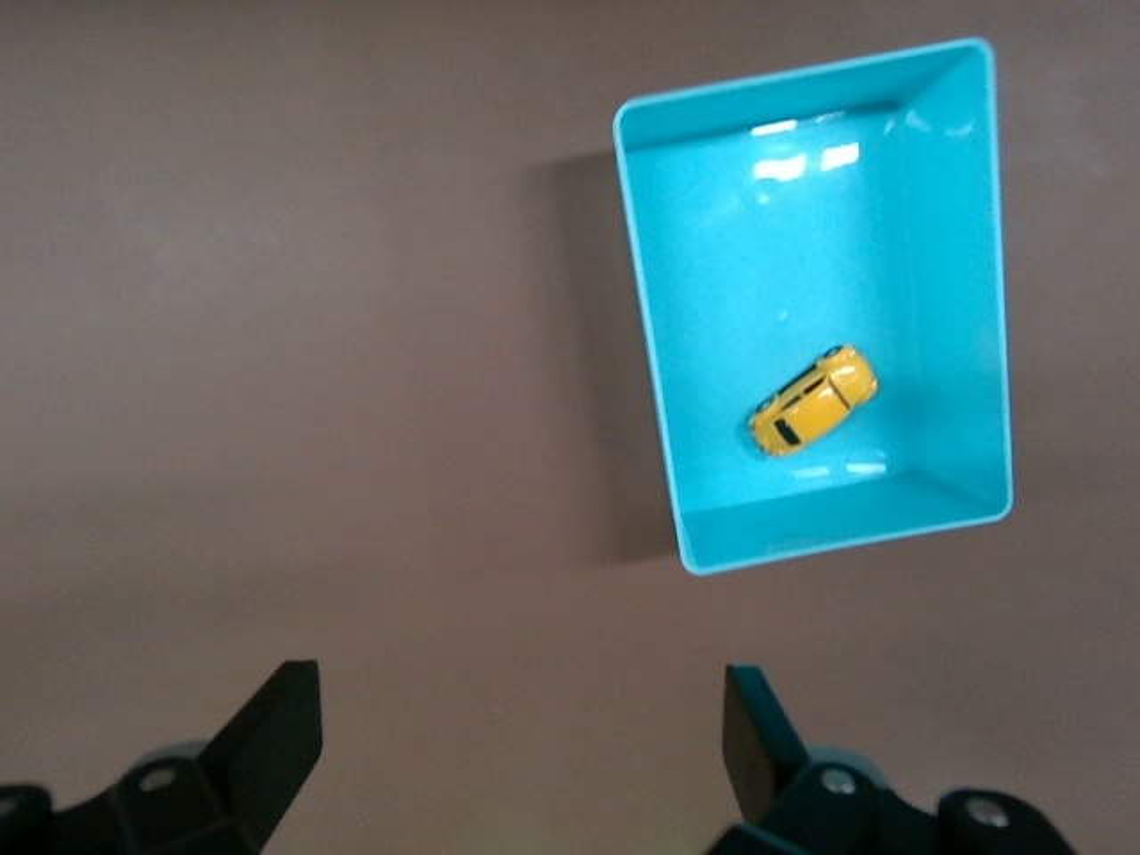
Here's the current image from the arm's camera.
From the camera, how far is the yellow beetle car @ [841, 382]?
Roughly 53.8 cm

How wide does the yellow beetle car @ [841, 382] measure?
Roughly 4.7 cm

